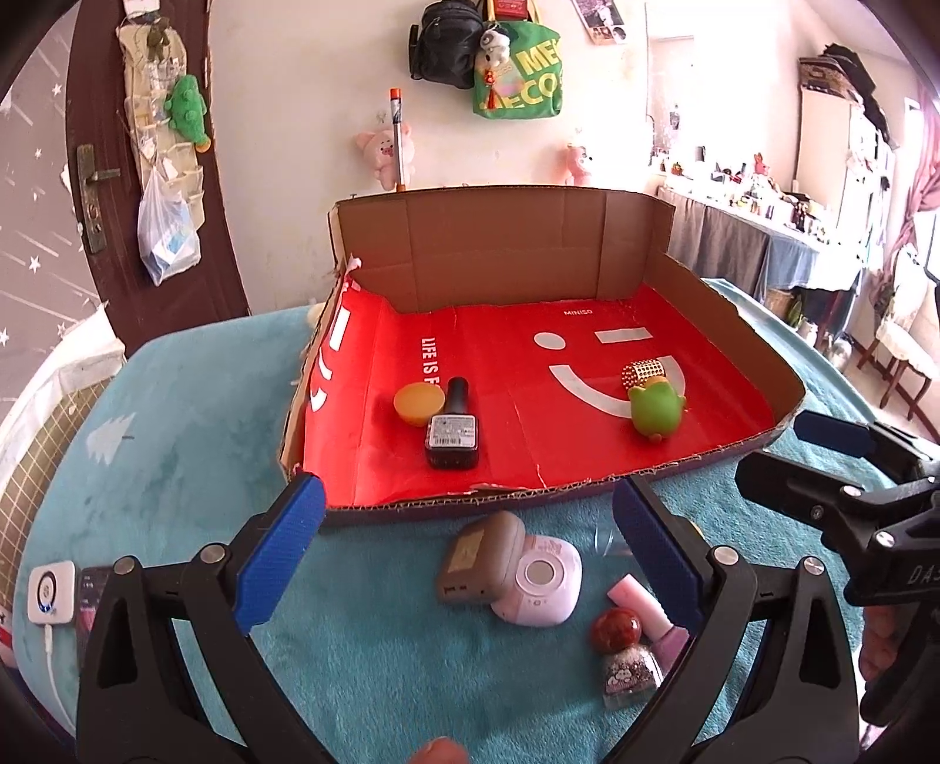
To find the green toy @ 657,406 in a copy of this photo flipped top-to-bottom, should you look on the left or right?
right
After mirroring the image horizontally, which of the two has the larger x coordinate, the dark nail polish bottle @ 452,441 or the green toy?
the dark nail polish bottle
